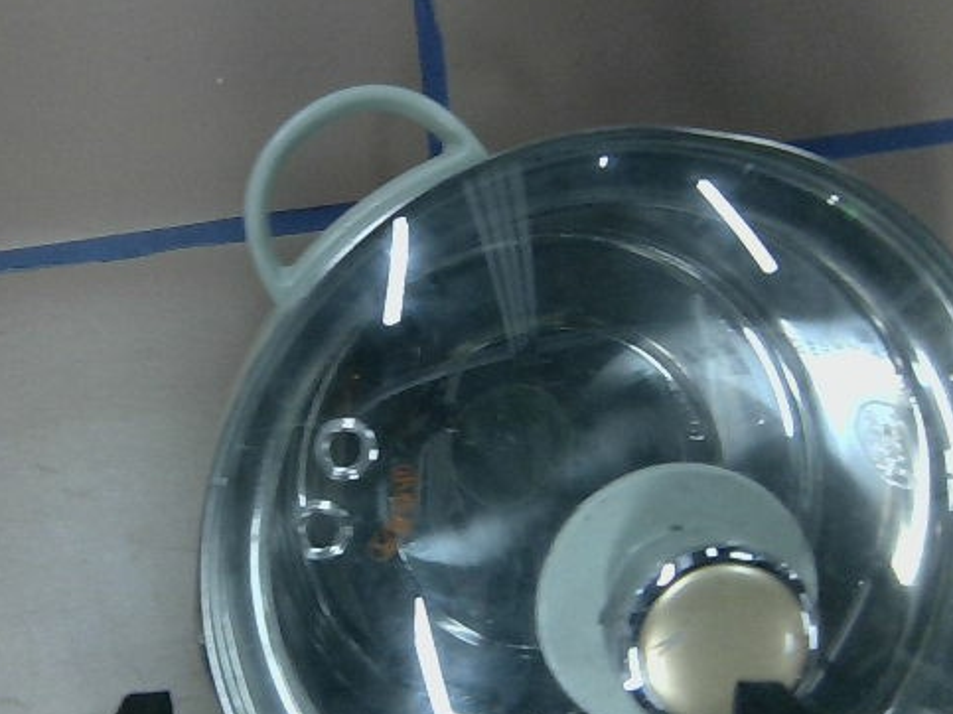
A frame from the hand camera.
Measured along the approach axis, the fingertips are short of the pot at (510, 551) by 18.5 centimetres.
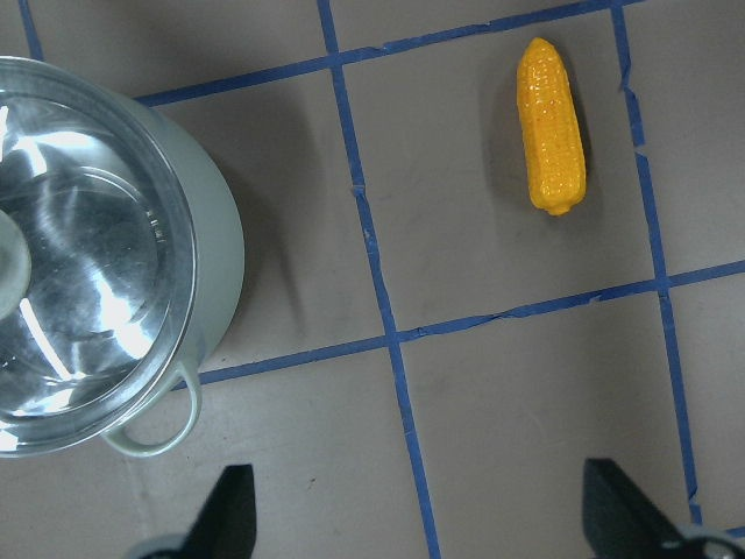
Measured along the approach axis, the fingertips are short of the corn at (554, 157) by 26.4 centimetres.
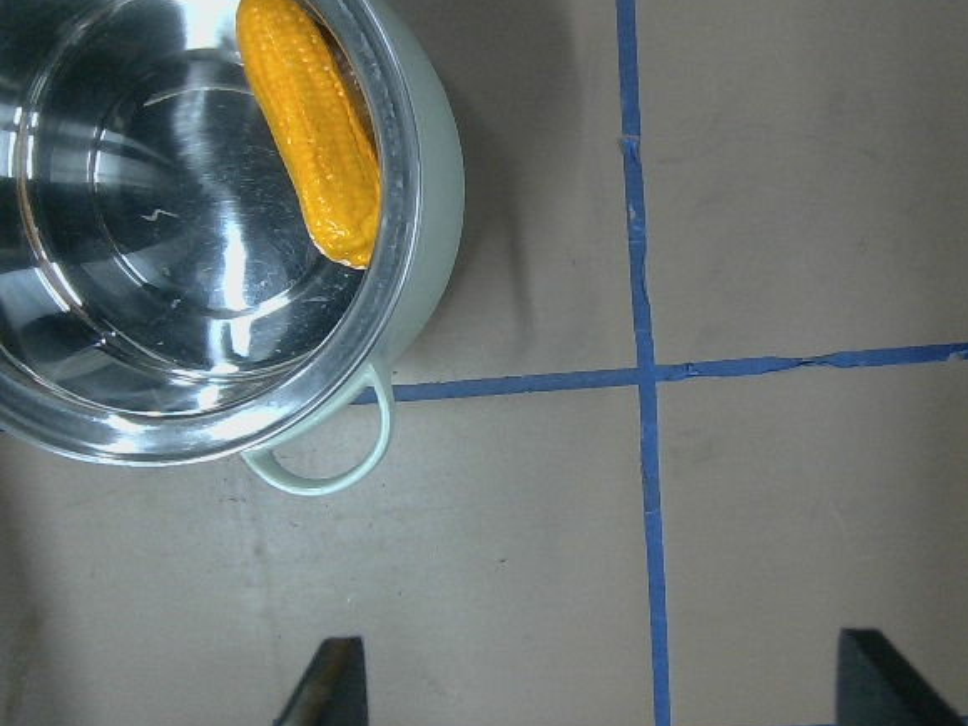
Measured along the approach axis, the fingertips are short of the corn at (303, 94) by 19.5 centimetres.
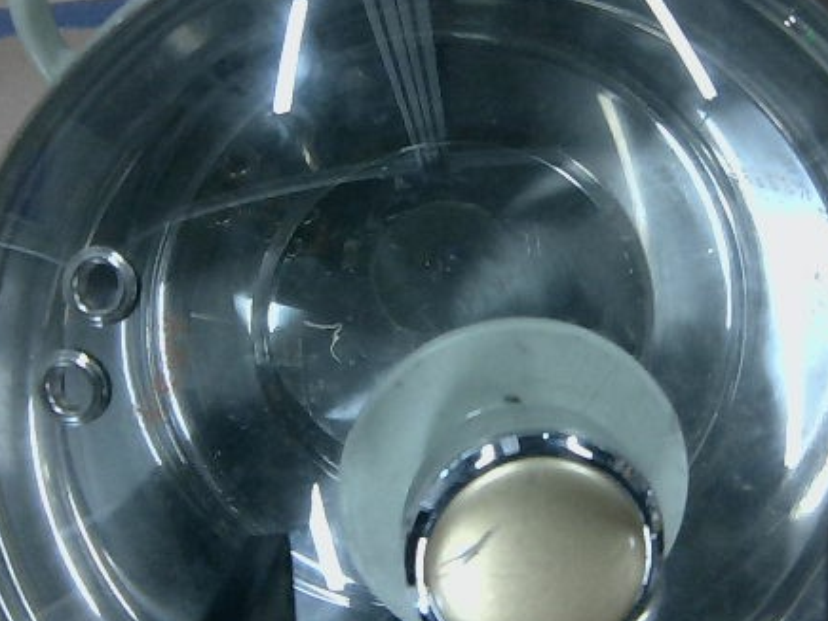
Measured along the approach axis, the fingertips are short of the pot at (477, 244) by 13.7 centimetres.
